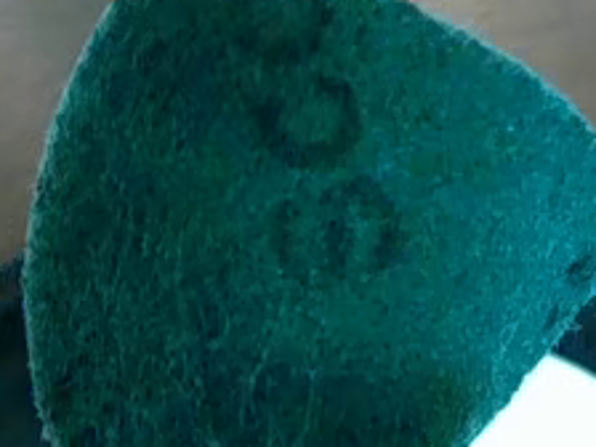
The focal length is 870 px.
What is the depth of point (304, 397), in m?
0.07
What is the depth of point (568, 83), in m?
0.29
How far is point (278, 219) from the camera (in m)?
0.07
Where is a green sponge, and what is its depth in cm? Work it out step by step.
Location: (344, 214)
Edges: (57, 122), (467, 440)
Size in pixels = sqrt((467 - 57)^2 + (440 - 122)^2) = 519 px
Physical size ≈ 4.6 cm
Distance = focal length * physical size / size in pixels = 870 * 4.6 / 519 = 7.7 cm
